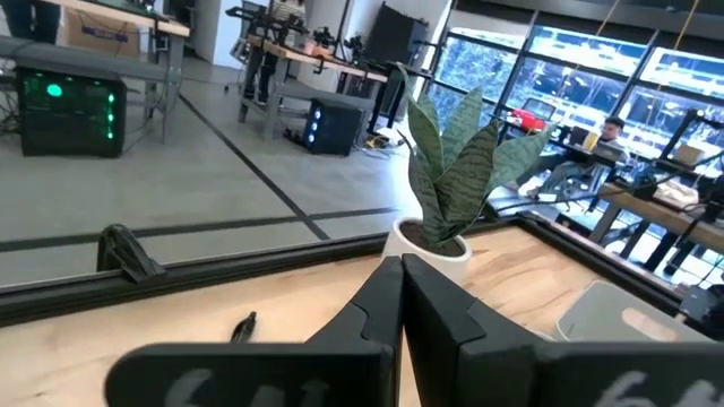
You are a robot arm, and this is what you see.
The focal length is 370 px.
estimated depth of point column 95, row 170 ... 6.7 feet
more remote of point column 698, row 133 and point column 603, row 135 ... point column 603, row 135
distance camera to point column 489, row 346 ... 0.2 feet
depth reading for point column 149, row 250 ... 5.2 feet
